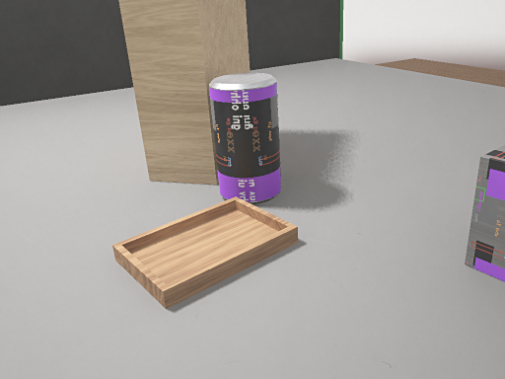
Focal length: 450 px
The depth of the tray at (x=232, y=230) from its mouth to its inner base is 0.9 cm.
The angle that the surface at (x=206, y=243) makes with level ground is 0°.
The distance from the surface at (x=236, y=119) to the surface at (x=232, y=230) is 10.3 cm.
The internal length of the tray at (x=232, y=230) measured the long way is 11.7 cm.
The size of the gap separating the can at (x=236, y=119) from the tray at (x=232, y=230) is 0.9 cm.
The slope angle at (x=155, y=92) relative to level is 90°.
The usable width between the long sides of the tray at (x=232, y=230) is 7.5 cm.
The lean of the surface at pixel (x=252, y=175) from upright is 0°.
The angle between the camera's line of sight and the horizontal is 24°.
